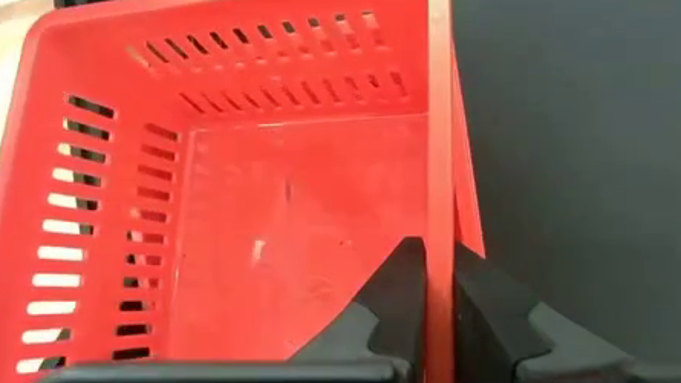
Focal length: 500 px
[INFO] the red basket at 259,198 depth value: 19.1 centimeters.
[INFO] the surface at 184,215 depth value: 19.9 centimeters.
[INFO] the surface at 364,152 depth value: 18.1 centimeters.
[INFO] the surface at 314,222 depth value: 18.2 centimeters.
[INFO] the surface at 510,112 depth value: 22.4 centimeters.
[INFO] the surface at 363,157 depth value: 18.1 centimeters.
